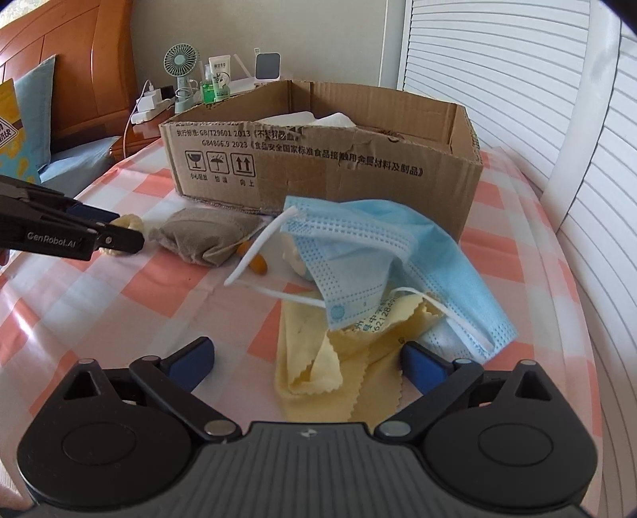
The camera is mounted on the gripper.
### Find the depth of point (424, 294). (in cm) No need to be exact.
14 cm.

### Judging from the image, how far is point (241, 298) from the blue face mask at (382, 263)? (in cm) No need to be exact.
9 cm.

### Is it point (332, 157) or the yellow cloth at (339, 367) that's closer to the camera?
The yellow cloth at (339, 367).

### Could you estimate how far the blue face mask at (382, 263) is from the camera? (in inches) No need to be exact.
5 in.

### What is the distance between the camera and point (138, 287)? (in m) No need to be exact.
0.18 m.

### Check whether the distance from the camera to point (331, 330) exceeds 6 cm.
Yes.

